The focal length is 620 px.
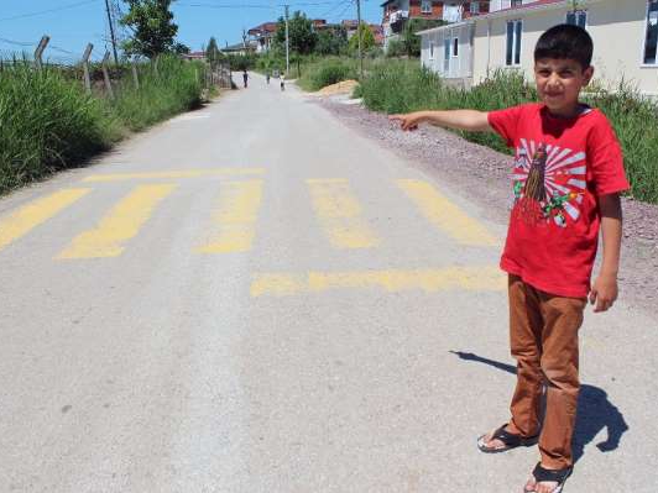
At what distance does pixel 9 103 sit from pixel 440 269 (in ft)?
27.8

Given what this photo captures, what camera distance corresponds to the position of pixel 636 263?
5.28 m

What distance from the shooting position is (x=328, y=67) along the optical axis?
4826 centimetres

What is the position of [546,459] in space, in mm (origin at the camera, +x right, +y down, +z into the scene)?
(889, 872, 2501)

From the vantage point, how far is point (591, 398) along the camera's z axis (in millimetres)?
3136

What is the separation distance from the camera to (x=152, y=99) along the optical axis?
21.9m

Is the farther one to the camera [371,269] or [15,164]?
[15,164]

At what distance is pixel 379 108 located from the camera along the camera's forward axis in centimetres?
2298

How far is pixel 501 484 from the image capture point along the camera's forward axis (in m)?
2.54

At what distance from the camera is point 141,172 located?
10.7m

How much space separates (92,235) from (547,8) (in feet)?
78.2

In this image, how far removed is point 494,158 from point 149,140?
9.03 metres

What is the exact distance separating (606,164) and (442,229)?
4.28 meters

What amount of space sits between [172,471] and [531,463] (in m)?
1.57

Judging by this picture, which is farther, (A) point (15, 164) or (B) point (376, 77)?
(B) point (376, 77)

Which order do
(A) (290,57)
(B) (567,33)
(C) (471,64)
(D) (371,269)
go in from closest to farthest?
(B) (567,33), (D) (371,269), (C) (471,64), (A) (290,57)

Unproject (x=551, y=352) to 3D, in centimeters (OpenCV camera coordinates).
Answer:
(88, 42, 241)

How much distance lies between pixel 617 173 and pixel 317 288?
9.81 ft

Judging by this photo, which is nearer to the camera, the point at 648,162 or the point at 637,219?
the point at 637,219

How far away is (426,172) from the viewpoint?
9.89 metres

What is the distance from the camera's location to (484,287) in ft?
15.7

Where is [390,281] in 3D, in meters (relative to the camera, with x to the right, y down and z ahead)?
(0.50, 0.28, 4.98)

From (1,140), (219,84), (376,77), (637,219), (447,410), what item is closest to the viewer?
(447,410)
